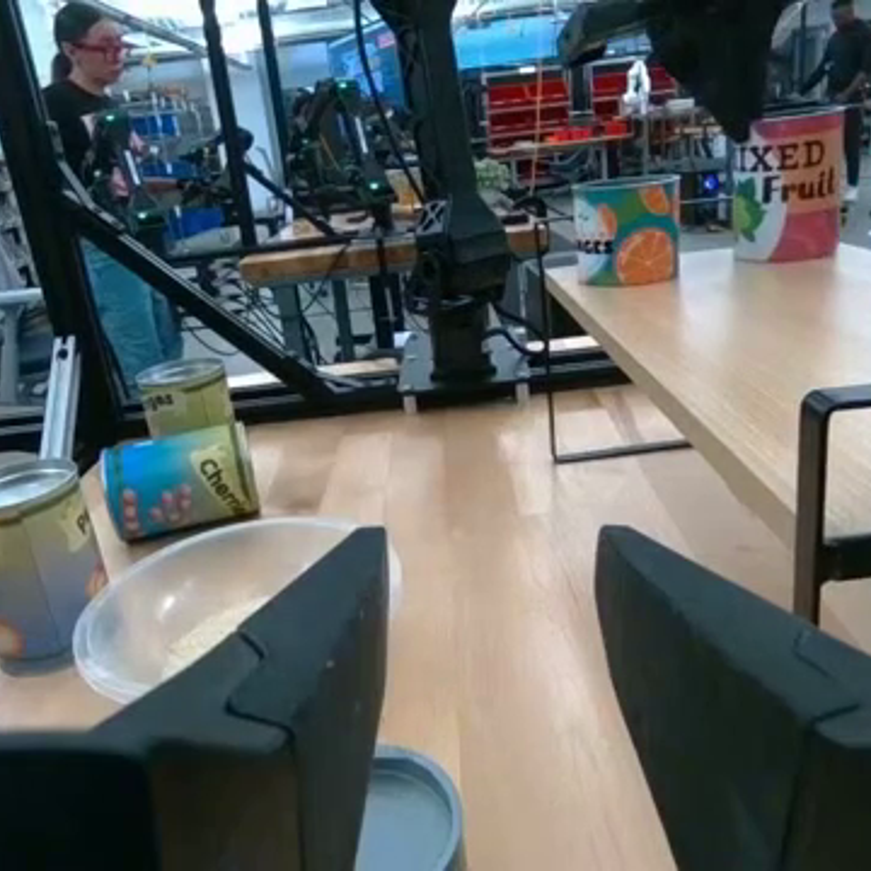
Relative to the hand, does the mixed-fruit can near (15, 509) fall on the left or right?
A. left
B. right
A.
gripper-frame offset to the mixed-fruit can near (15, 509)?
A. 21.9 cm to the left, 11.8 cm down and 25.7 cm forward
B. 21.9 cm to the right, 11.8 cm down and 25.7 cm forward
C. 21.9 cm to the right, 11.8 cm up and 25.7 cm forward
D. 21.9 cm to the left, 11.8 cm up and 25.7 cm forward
A.
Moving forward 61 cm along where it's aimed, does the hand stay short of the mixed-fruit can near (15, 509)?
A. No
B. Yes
A.
